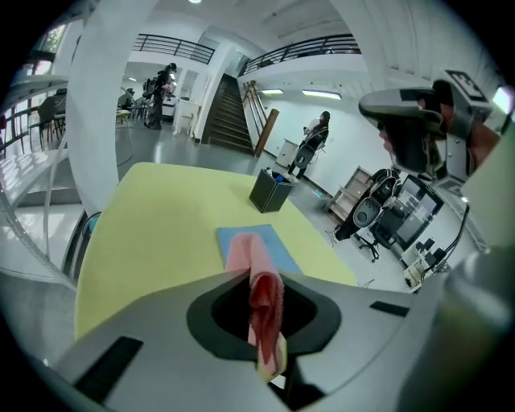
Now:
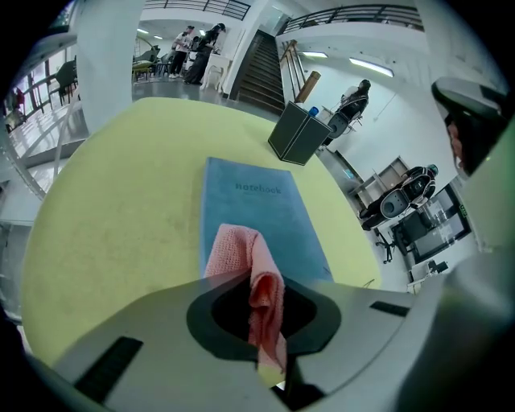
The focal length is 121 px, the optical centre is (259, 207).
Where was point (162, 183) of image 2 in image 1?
[194, 253]
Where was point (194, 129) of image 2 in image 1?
[195, 200]
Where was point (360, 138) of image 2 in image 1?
[322, 159]
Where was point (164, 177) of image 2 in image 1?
[193, 248]
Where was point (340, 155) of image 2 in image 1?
[307, 178]
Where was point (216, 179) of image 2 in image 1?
[228, 244]
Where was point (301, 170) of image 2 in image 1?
[277, 216]
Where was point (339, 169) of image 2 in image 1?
[308, 191]
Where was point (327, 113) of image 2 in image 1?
[290, 145]
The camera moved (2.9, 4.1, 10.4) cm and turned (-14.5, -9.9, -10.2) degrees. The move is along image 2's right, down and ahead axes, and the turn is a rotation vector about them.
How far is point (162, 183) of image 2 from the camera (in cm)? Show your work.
Same point in image 1: (194, 253)
Lens distortion: too large to triangulate
Estimated depth ~ 12.6 cm
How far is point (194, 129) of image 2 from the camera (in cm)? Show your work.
Same point in image 1: (195, 200)
Lens distortion: too large to triangulate
Estimated depth ~ 21.1 cm
